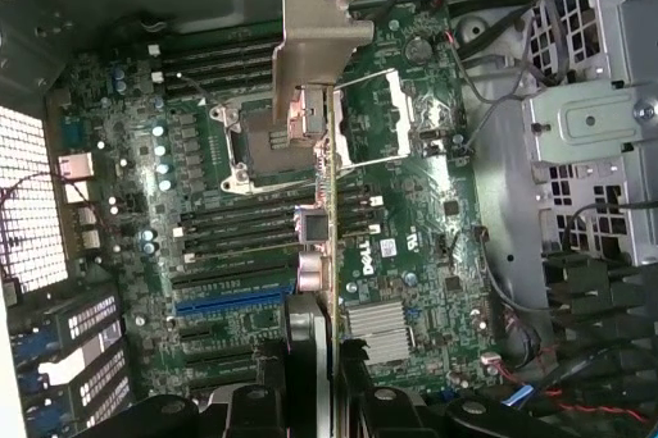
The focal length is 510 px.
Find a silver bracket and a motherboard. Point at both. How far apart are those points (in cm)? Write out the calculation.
Silver bracket: pixel (576, 123), depth ~ 31.1 cm
Motherboard: pixel (198, 187), depth ~ 38.2 cm
Gap across the image ~ 24.9 cm
Depth gap = 38.2 - 31.1 = 7.1 cm
Distance = sqrt(gap across the image**2 + depth gap**2) = sqrt(24.9**2 + 7.1**2) = 25.9 cm
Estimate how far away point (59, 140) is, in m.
0.37
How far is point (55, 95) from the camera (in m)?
0.36
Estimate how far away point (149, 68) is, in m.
0.38
